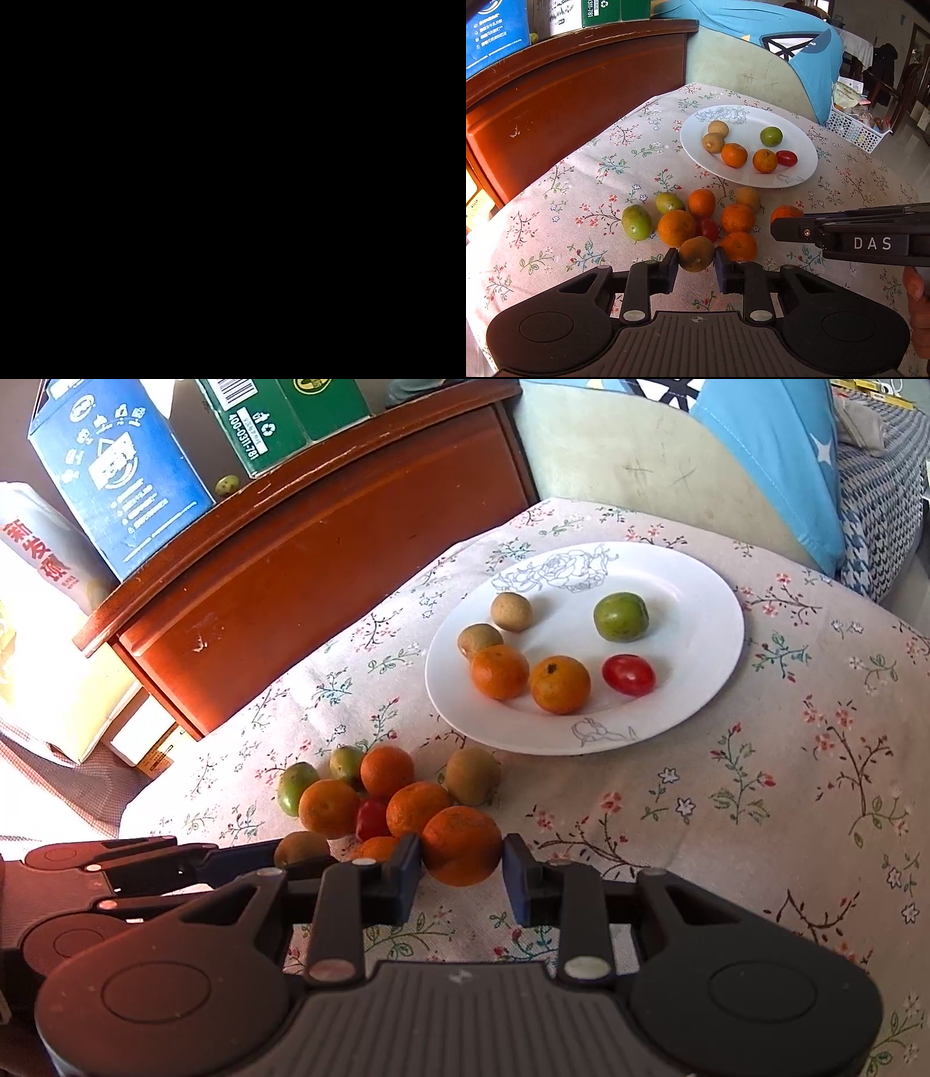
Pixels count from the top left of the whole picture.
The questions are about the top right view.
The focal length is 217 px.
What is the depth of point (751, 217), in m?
0.198
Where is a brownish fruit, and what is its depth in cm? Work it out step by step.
Position in the image: (696, 254)
Edge pixels: (695, 237), (698, 272)
Size in pixels = sqrt((698 - 695)**2 + (272 - 237)**2) = 35 px
Real size ~ 2.4 cm
Distance = focal length * real size / size in pixels = 217 * 2.4 / 35 = 14.9 cm
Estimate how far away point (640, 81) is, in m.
0.340
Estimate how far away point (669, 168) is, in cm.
26.7
